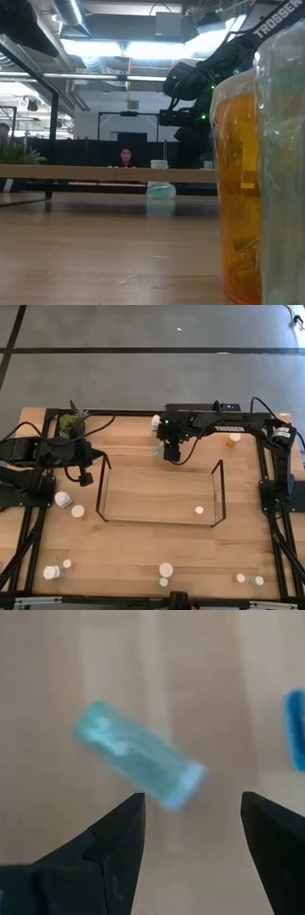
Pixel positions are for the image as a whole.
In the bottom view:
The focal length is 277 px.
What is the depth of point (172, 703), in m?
0.156
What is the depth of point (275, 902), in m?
0.087
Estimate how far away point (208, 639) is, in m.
0.163
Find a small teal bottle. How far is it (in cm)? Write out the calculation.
Location: (139, 754)
Edge pixels: (80, 718), (194, 793)
Size in the image = √((194 - 80)² + (793 - 718)²) = 136 px
Physical size ≈ 7.3 cm
Distance from the camera = focal length · physical size / size in the image = 277 · 7.3 / 136 = 14.9 cm
